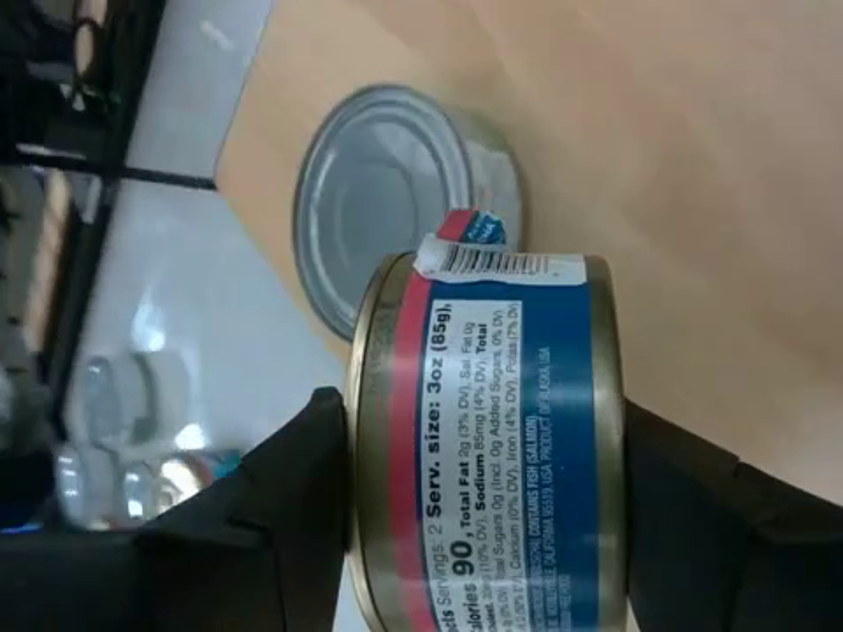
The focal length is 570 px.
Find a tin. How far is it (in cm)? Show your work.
Pixel: (485, 394)
Edges: (352, 442), (622, 442)
Span in the image = 622 - 352 = 270 px
True span ≈ 4.0 cm
Depth = focal length * true span / span in the image = 570 * 4.0 / 270 = 8.4 cm
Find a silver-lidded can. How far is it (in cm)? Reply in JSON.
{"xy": [406, 160], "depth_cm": 19.0}
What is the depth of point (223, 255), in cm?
41.9
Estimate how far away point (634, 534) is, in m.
0.081
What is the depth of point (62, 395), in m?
0.690
